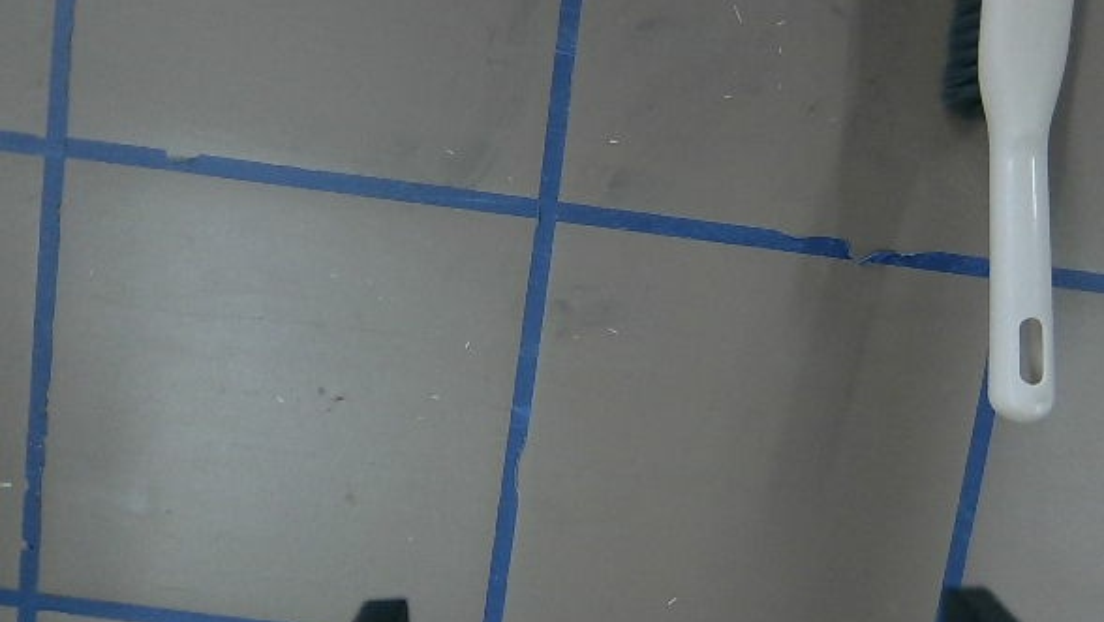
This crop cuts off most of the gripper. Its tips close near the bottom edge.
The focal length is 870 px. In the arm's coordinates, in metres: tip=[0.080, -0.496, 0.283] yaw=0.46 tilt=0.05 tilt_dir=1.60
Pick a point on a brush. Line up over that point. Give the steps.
Brush: pixel (1011, 23)
Spot straight below the gripper: (621, 382)
Error right in the picture ≈ 0.171 m
Error up in the picture ≈ 0.161 m
Picture right, in the arm's axes = (cos(yaw), sin(yaw)) = (cos(0.46), sin(0.46)) = (0.896, 0.444)
Picture up, in the arm's axes = (-sin(yaw), cos(yaw)) = (-0.444, 0.896)
Move = error right × picture right + error up × picture up = 0.171 × (0.896, 0.444) + 0.161 × (-0.444, 0.896) = (0.082, 0.220) m
Goal = tip + move = (0.080, -0.496) + (0.082, 0.220) = (0.162, -0.276) m
Length of the move = √(0.082² + 0.220²) = 0.235 m
Lined up already (within 0.02 m)? 0.235 ≥ 0.02, so no
